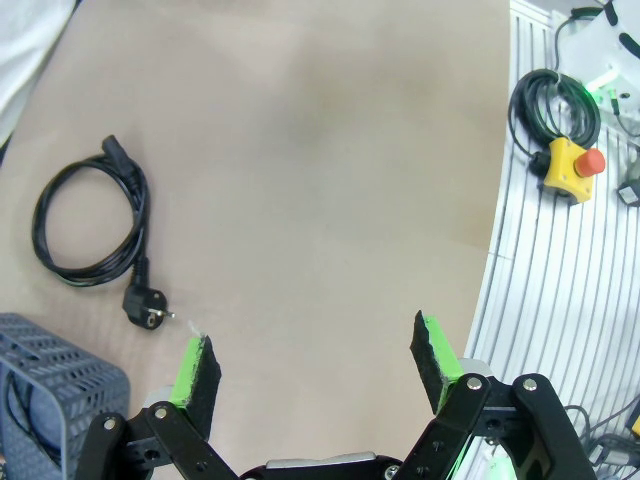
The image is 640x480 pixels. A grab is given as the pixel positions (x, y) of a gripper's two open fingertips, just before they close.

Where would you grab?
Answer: [[82, 298], [88, 256]]

